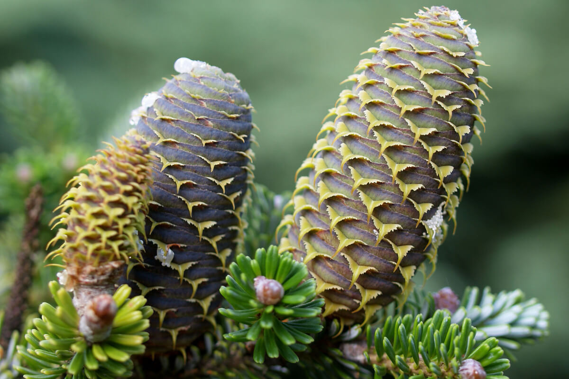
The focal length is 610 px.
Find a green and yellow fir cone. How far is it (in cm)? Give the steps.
Position in the image: (389, 166)
Endpoints: (330, 313), (450, 11)
Apparent size = √((450 − 330)² + (313 − 11)²) = 325 px
Physical size ≈ 6.0 cm
Depth = focal length × physical size ÷ apparent size = 610 × 6.0 ÷ 325 = 11.3 cm
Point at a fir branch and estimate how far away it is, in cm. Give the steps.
Position in the image: (491, 315)
Endpoints: (407, 301), (548, 325)
Apparent size = √((548 − 407)² + (325 − 301)²) = 143 px
Physical size ≈ 3.1 cm
Depth = focal length × physical size ÷ apparent size = 610 × 3.1 ÷ 143 = 13.2 cm
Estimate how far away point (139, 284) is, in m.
0.110
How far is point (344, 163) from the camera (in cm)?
11.3
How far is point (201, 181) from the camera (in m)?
0.110
